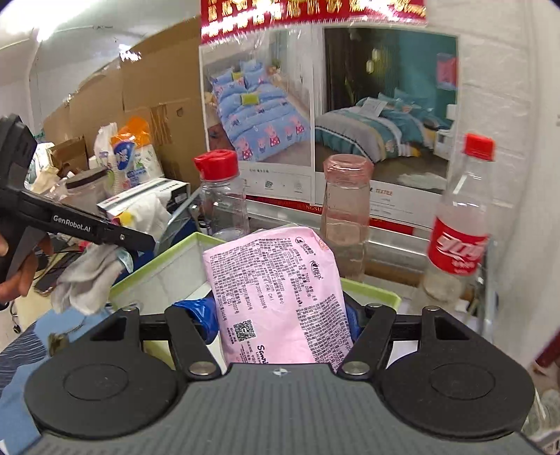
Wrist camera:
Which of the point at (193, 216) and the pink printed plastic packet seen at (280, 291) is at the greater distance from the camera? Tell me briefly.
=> The point at (193, 216), by depth.
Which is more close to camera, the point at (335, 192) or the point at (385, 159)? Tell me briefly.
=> The point at (335, 192) is closer to the camera.
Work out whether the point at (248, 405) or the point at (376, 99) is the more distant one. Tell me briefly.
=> The point at (376, 99) is deeper.
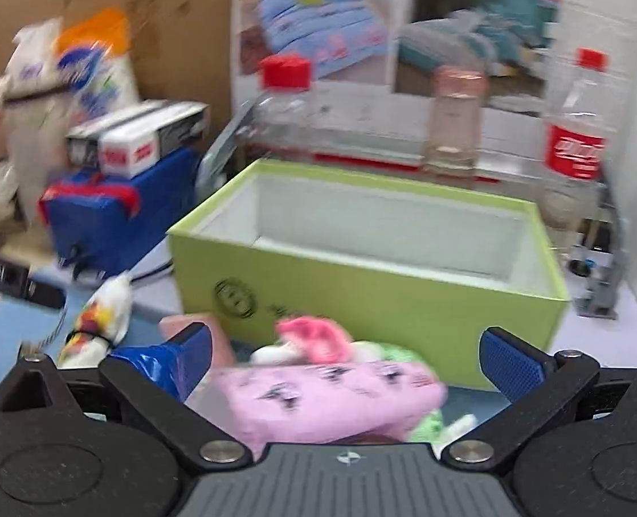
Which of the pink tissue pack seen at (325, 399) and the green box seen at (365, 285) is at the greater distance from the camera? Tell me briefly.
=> The green box, by depth.
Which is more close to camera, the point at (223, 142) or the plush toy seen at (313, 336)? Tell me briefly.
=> The plush toy seen at (313, 336) is closer to the camera.
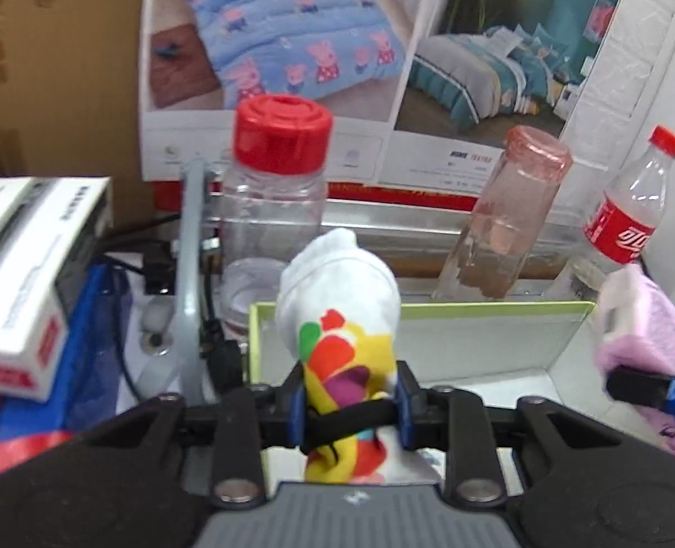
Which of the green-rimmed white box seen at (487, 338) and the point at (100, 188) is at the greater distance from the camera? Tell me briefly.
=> The green-rimmed white box seen at (487, 338), by depth.
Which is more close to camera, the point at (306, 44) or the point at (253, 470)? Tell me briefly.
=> The point at (253, 470) is closer to the camera.
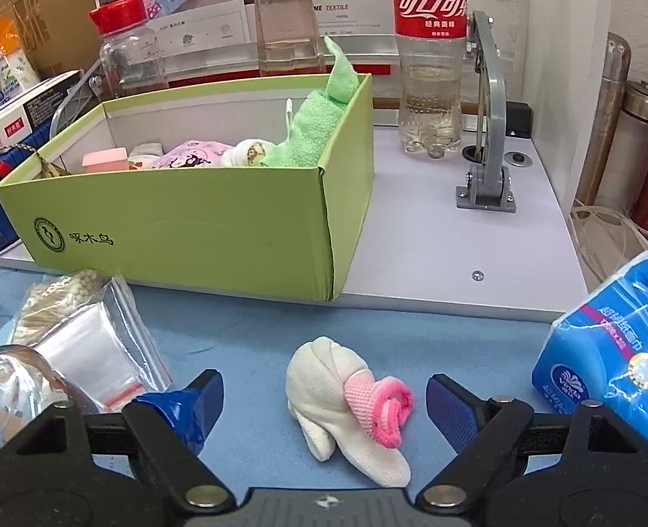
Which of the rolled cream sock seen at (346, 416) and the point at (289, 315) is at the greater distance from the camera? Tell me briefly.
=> The point at (289, 315), by depth.
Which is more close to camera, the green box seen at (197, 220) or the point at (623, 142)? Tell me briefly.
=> The green box seen at (197, 220) is closer to the camera.
